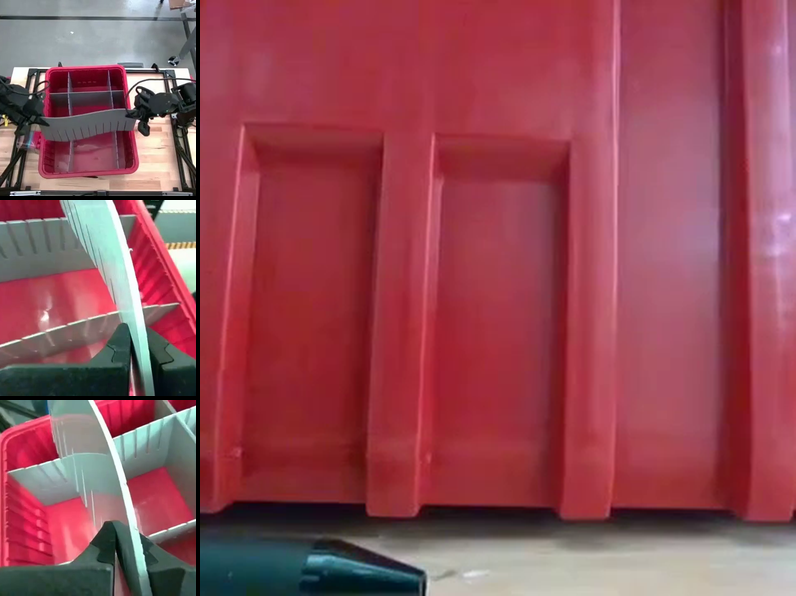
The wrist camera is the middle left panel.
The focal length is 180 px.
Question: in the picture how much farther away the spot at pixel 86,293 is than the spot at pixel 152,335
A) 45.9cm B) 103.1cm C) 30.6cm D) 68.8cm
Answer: C)

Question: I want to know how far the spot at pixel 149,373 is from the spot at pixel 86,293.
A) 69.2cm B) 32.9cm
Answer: B)

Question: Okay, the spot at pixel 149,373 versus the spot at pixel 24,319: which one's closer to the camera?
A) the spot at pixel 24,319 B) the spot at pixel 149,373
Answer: B)

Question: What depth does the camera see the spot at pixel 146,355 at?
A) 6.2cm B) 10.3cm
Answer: A)

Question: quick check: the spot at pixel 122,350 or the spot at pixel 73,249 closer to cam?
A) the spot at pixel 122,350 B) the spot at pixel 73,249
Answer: A)

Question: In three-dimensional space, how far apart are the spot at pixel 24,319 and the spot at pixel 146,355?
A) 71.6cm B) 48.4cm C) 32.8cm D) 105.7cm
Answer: C)

